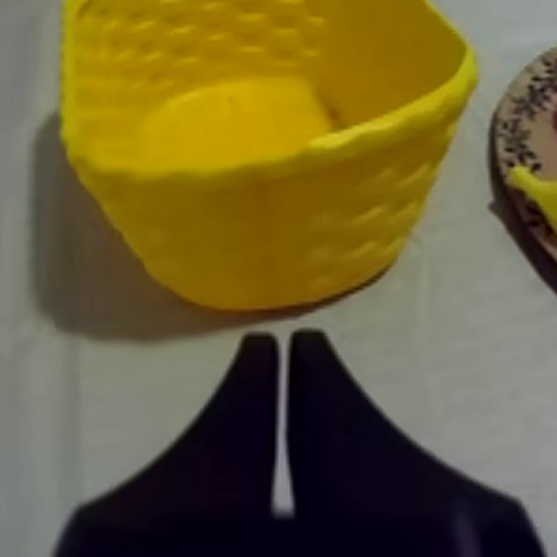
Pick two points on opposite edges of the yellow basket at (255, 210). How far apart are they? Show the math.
Actual span ≈ 17.6 cm
Opposite edges: (60, 120), (458, 120)
Apparent span = 458 - 60 = 398 px
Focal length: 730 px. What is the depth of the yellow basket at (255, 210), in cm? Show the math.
Distance from the camera = focal length * actual span / apparent span = 730 * 17.6 / 398 = 32.3 cm
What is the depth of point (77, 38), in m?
0.393
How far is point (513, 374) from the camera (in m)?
0.323
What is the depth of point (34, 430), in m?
0.325
